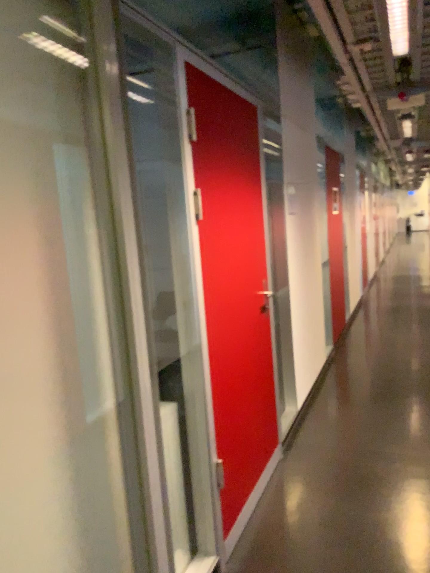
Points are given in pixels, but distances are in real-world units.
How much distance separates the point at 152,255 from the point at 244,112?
103 cm

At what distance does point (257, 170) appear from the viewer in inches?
105

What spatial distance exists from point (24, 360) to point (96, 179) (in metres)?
0.47

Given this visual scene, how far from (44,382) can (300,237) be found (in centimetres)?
275

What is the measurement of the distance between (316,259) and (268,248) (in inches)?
47.4

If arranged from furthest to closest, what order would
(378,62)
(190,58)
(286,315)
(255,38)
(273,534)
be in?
(255,38), (286,315), (378,62), (273,534), (190,58)

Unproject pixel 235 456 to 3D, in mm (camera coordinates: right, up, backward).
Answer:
(99, -831, -2229)

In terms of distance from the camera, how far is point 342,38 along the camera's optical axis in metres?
2.29

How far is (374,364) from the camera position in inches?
179

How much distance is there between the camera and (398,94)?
346cm

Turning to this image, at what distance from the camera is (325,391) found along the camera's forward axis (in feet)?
12.8

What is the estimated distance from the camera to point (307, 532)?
2219 mm

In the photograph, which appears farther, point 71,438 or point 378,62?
point 378,62

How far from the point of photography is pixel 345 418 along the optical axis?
3.38 meters

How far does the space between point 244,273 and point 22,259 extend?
1.50 m

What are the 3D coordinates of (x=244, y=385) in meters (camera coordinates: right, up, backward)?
(0.15, -0.52, -2.35)

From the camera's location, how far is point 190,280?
73.2 inches

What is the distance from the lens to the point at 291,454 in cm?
294

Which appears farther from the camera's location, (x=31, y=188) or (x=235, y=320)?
(x=235, y=320)

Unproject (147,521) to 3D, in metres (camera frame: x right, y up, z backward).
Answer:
(-0.18, -0.67, -1.31)

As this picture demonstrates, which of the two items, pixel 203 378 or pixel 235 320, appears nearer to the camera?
pixel 203 378

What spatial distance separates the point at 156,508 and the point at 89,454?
0.86ft

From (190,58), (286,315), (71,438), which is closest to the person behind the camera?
(71,438)
